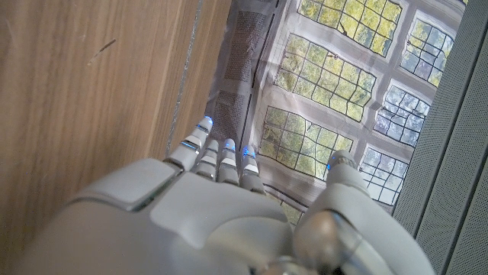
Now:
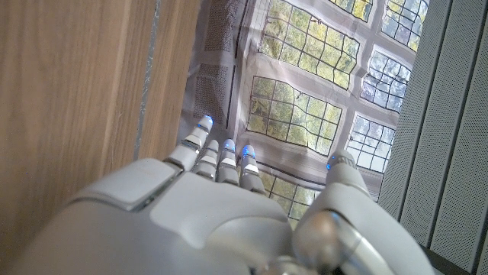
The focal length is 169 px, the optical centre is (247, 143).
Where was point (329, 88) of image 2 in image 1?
[341, 120]
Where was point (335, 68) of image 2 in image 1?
[348, 101]
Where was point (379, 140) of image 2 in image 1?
[390, 173]
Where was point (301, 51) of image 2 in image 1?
[315, 84]
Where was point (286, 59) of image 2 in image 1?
[300, 92]
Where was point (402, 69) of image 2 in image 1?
[420, 103]
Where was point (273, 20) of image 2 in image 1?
[290, 55]
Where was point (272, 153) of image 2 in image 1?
[280, 178]
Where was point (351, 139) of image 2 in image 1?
[361, 170]
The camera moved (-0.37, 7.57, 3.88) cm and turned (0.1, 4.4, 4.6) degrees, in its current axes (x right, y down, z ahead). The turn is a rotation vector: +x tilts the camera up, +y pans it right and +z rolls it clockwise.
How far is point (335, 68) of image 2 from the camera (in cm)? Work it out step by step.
In image 1: (348, 101)
Lens distortion: small, but non-square pixels can throw off triangulation
Estimated depth ≈ 57.9 cm
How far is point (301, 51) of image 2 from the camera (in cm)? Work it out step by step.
In image 1: (315, 84)
Lens distortion: small, but non-square pixels can throw off triangulation
Estimated depth ≈ 53.8 cm
